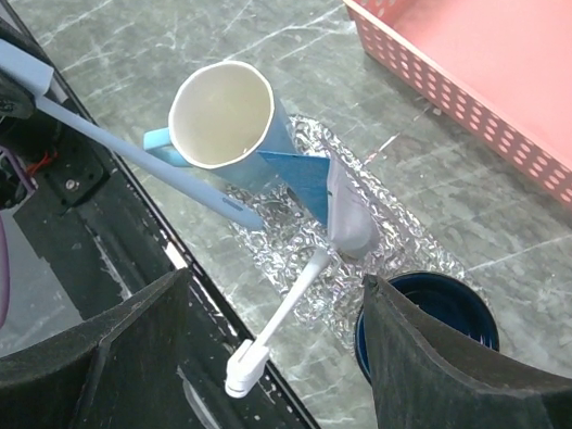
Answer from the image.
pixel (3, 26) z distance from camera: 19 centimeters
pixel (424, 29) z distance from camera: 44 centimeters
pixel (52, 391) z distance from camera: 7 centimeters
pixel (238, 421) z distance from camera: 40 centimeters
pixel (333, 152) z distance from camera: 43 centimeters
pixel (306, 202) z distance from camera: 34 centimeters
